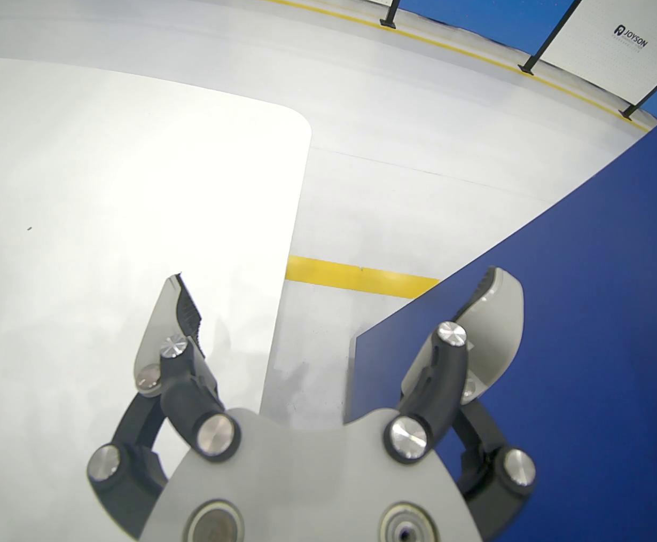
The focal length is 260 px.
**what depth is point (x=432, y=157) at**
1447 millimetres

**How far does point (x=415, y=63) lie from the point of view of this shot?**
1930 millimetres

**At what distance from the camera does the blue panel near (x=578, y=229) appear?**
189 millimetres

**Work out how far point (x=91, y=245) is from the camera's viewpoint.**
210 millimetres

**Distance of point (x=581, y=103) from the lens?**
2282 millimetres

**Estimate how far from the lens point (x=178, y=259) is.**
222 millimetres

